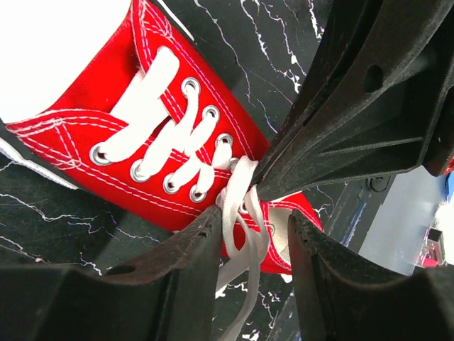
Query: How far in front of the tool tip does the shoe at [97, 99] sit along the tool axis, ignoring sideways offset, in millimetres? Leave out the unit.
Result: 11
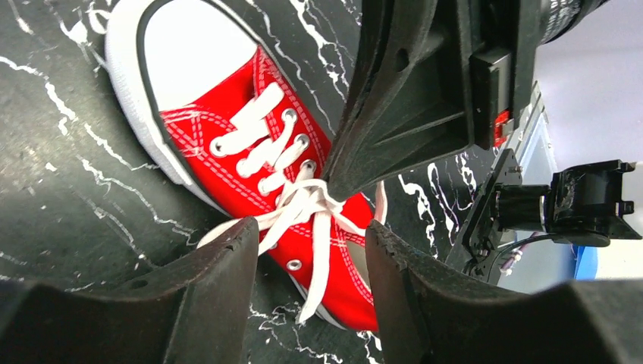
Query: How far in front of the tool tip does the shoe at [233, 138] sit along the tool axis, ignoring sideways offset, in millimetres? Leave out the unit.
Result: 37
